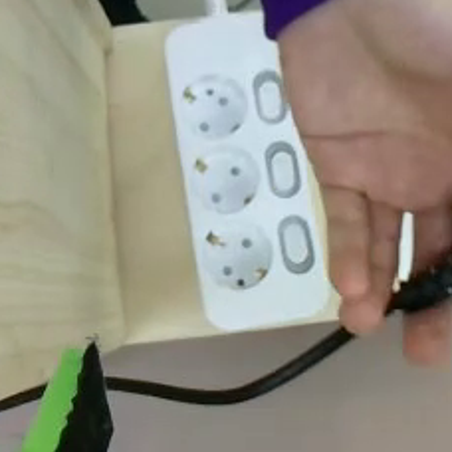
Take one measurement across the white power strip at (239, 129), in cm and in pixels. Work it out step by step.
True span ≈ 17.7 cm
Edge pixels: (222, 17), (271, 324)
Span in pixels = √((271 − 222)² + (324 − 17)²) = 311 px
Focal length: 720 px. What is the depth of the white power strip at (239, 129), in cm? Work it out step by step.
Distance = focal length × true span / span in pixels = 720 × 17.7 / 311 = 41.0 cm
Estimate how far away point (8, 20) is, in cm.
23.7
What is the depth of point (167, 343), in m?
0.46
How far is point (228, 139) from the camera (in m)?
0.40
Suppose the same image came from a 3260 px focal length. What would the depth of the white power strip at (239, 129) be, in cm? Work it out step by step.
Distance = focal length × true span / span in pixels = 3260 × 17.7 / 311 = 185.5 cm
